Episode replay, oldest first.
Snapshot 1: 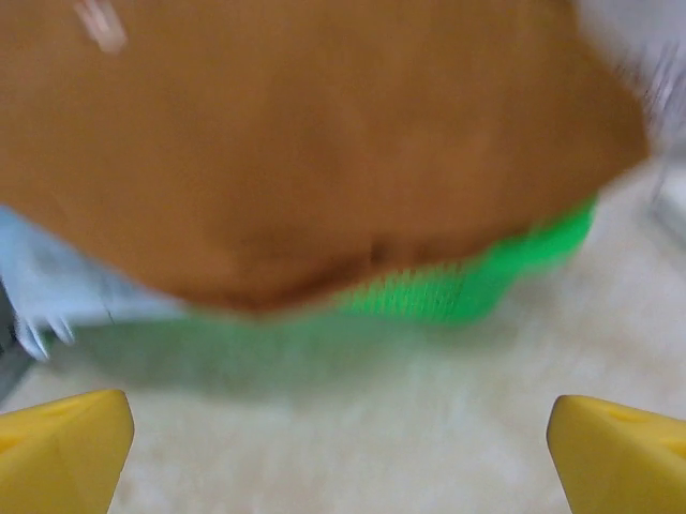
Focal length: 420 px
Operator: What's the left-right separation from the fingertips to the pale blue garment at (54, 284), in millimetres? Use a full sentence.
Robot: The lateral offset of the pale blue garment at (54, 284) from the gripper fingertips is 141 millimeters left.
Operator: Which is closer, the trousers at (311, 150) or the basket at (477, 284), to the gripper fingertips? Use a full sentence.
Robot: For the trousers at (311, 150) versus the basket at (477, 284), the item nearer the tool tip is the trousers.
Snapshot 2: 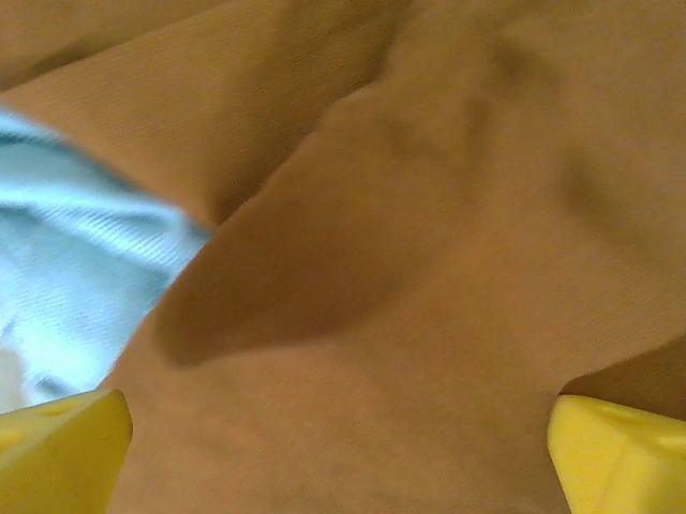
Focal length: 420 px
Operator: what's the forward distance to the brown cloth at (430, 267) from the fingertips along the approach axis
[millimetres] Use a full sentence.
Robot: The forward distance from the fingertips along the gripper's pointing direction to the brown cloth at (430, 267) is 14 millimeters.
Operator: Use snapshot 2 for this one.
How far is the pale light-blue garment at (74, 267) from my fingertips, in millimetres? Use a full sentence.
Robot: The separation between the fingertips and the pale light-blue garment at (74, 267) measures 84 millimeters.
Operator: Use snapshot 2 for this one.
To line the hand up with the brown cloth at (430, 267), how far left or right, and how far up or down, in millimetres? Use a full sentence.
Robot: To aim the arm at the brown cloth at (430, 267), jog it 20 millimeters right and 30 millimeters up.
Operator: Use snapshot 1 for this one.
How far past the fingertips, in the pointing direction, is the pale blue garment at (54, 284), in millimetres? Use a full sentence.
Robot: The approach depth from the fingertips to the pale blue garment at (54, 284) is about 110 millimeters.
